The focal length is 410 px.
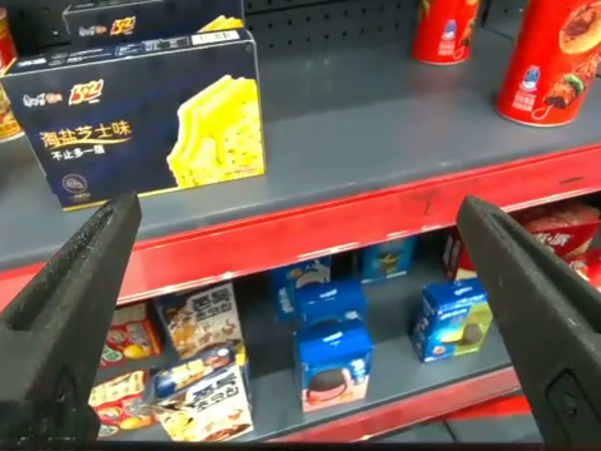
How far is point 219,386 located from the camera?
1.560 feet

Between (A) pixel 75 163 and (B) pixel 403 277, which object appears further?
(B) pixel 403 277

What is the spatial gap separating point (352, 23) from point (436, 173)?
285 millimetres

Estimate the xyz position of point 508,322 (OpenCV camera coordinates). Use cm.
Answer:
(5.1, 2.4, 10.6)

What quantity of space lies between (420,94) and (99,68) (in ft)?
1.037

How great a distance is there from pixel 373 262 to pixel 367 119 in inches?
14.49

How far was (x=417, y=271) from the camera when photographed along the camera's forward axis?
76.9cm

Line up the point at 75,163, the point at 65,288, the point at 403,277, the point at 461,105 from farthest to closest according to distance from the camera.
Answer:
the point at 403,277 > the point at 461,105 > the point at 75,163 > the point at 65,288

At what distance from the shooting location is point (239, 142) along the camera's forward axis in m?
0.306

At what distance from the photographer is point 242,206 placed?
0.988ft

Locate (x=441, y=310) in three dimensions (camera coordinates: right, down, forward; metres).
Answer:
(0.187, 0.113, 0.564)

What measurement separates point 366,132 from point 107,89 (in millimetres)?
223

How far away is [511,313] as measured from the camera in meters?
0.104

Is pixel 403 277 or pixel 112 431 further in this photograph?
pixel 403 277

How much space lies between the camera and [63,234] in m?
0.280

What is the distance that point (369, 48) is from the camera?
21.57 inches

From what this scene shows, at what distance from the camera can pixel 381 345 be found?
0.653 meters

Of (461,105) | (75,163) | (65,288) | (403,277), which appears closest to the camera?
(65,288)

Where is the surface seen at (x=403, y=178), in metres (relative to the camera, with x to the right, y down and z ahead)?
(0.080, -0.037, 0.330)

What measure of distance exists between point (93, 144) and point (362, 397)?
48.9cm

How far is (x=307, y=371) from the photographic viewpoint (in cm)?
50.7

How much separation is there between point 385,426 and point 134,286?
0.472m

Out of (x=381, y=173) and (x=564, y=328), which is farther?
(x=381, y=173)
